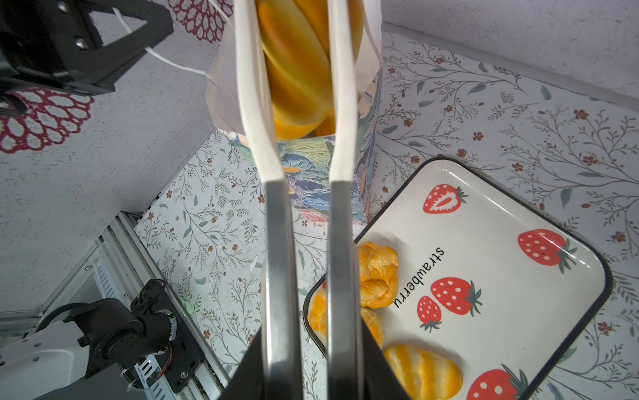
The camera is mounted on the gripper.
(1) Order the spot at (194, 162) and the white strawberry-printed tray near (486, 214) by distance to the camera: which is closest?
Solution: The white strawberry-printed tray near (486, 214)
(2) What's the spatial distance between the white strawberry-printed tray near (486, 214) and the spot at (188, 198)?
Solution: Approximately 23.0 inches
(3) distance camera the spot at (199, 220)
Solution: Approximately 19.6 inches
(4) Estimate how far from the lens the spot at (547, 9) is.
Solution: Approximately 14.3 inches
(5) Please give distance of the spot at (487, 177) from the spot at (194, 162).
Solution: Approximately 23.8 inches
(6) Tell me the distance between the spot at (199, 220) and the spot at (244, 197).
Solution: Approximately 4.4 inches
(7) Tell me the distance from the camera to the spot at (487, 177).
Solution: Approximately 14.9 inches
(8) Distance of the spot at (547, 9) relative to the spot at (184, 199)?
Solution: Approximately 29.5 inches
